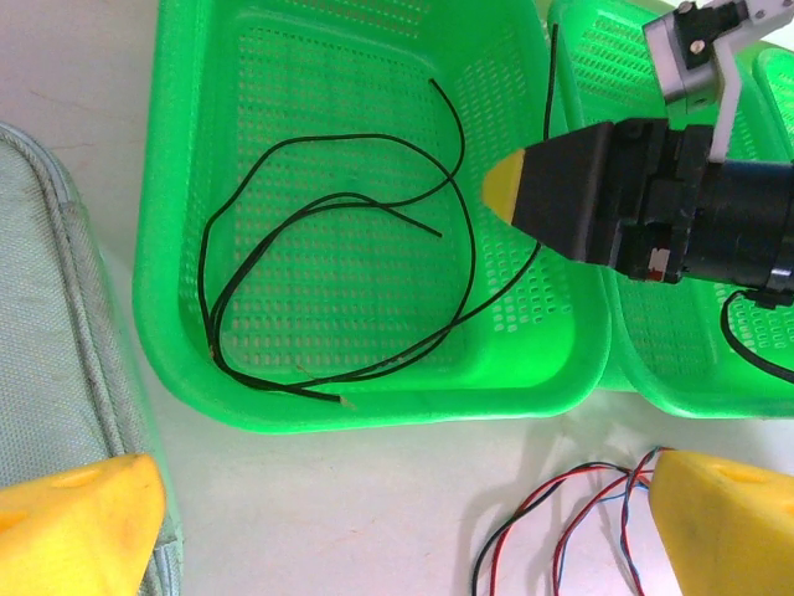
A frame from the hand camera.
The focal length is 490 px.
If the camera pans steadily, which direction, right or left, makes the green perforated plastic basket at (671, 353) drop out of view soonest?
Left
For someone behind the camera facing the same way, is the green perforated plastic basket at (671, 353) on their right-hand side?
Yes
